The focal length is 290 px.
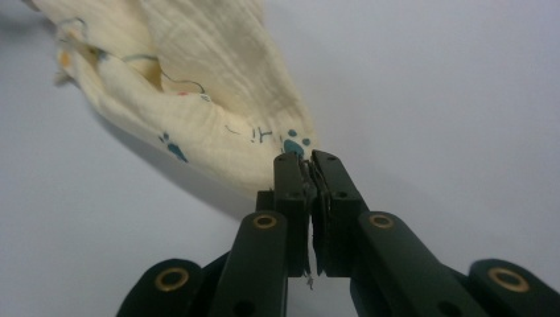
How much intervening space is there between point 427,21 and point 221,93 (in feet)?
0.51

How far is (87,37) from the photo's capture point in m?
0.16

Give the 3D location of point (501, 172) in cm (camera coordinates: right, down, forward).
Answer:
(11.4, 0.7, 14.7)

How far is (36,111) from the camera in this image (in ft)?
0.61

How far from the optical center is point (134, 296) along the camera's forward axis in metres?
0.05

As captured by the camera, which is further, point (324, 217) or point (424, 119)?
point (424, 119)

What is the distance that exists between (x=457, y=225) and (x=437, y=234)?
0.036 feet

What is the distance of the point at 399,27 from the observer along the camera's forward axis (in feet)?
0.66

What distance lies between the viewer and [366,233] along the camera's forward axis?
67mm

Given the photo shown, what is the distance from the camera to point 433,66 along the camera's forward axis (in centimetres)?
18.2

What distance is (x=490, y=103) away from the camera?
166mm

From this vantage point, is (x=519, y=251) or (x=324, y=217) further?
(x=519, y=251)

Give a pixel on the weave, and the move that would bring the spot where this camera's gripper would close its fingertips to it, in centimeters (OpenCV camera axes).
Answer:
[198, 105], offset (-4.9, -3.3, 3.0)

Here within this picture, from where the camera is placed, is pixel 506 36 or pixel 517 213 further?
pixel 506 36

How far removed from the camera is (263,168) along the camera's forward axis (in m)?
0.12

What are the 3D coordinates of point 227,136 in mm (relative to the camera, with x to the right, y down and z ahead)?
(-24, -10, 136)

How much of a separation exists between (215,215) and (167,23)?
0.352ft

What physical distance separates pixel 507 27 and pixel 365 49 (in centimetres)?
9.9
